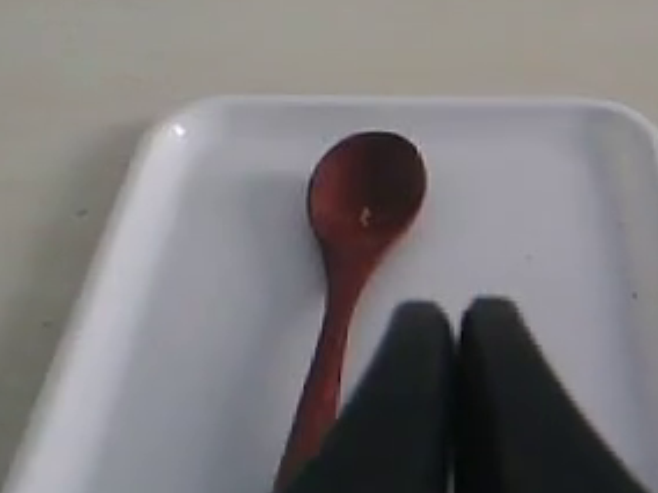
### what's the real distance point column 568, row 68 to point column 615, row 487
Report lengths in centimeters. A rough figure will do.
~40 centimeters

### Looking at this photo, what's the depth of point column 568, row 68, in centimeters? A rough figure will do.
~47 centimeters

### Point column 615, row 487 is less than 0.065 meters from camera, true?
no

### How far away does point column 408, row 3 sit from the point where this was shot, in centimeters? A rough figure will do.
~51 centimeters

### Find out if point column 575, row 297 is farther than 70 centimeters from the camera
no

